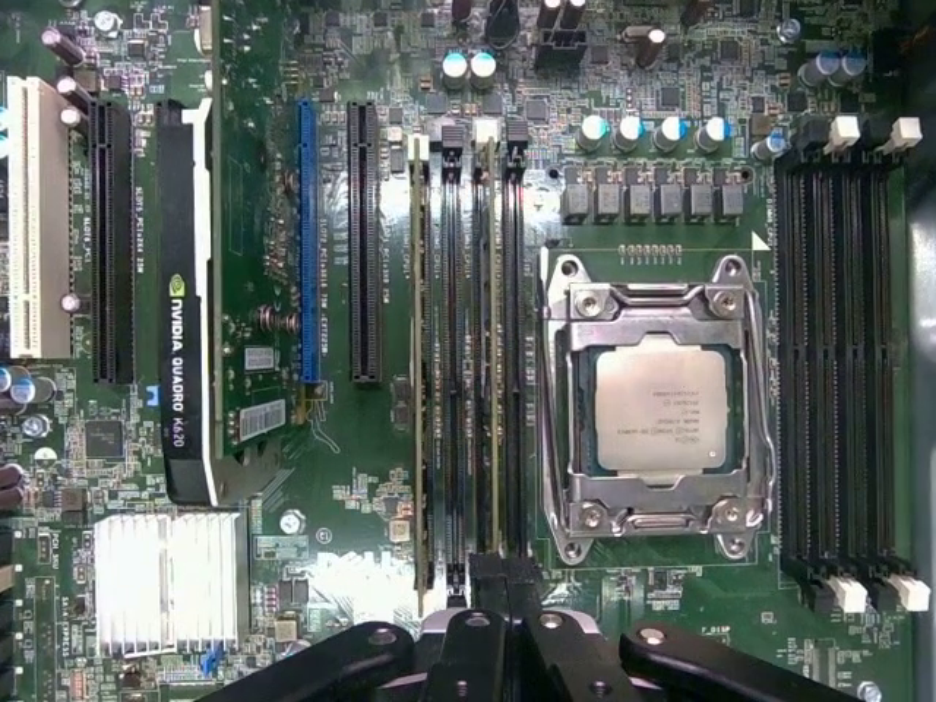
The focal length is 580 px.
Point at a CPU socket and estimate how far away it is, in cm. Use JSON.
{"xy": [658, 410], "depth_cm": 18.8}
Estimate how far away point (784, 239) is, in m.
0.196
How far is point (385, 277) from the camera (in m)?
0.191
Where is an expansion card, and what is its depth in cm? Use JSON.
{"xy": [182, 293], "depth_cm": 12.2}
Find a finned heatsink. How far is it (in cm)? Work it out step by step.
Location: (165, 582)
Endpoints: (95, 583), (237, 583)
Apparent size = 237 - 95 = 142 px
Real size ≈ 4.3 cm
Depth = focal length × real size / apparent size = 580 × 4.3 / 142 = 17.6 cm
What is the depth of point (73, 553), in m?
0.188
